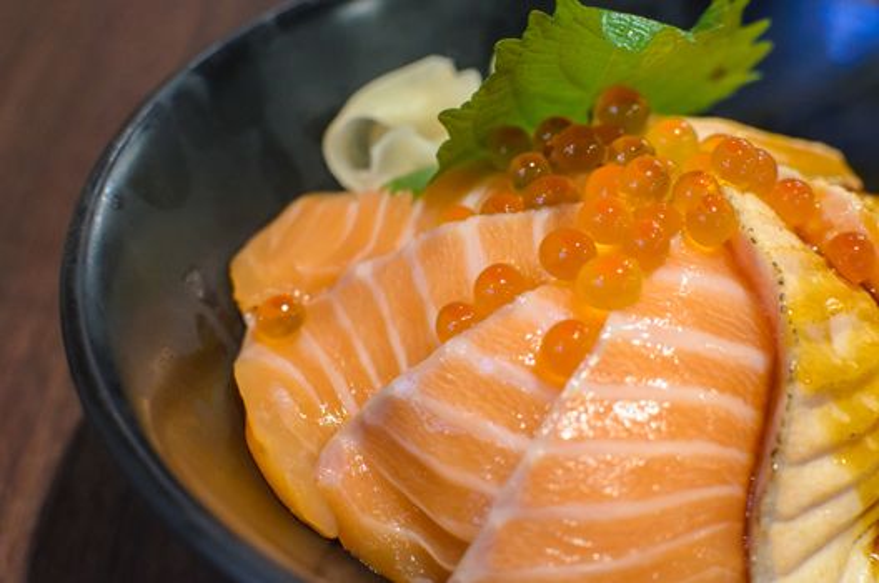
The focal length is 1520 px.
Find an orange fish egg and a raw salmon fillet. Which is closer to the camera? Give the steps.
Orange fish egg: at (610, 282), depth ≈ 15.9 cm
Raw salmon fillet: at (368, 343), depth ≈ 18.0 cm
Depths: 15.9 < 18.0
Closer to the camera: orange fish egg
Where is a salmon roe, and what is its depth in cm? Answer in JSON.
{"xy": [566, 348], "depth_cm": 15.7}
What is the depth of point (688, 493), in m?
0.155
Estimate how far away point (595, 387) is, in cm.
15.5
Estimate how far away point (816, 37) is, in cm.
23.4
